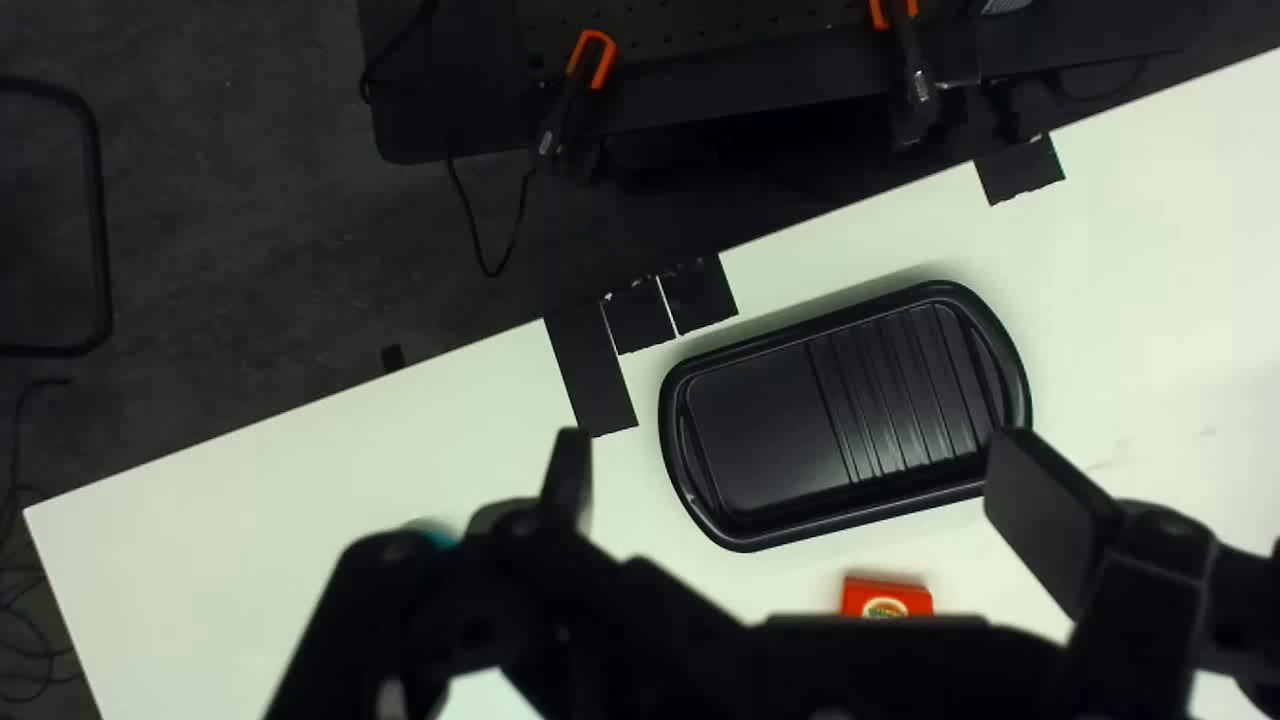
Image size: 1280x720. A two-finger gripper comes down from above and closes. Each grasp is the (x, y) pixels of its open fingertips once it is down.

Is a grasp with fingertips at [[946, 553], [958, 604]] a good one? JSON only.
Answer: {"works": false, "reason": "misses"}

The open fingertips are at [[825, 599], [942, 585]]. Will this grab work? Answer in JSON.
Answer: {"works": true}

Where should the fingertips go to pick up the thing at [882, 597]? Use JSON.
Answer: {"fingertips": [[880, 613], [882, 562]]}

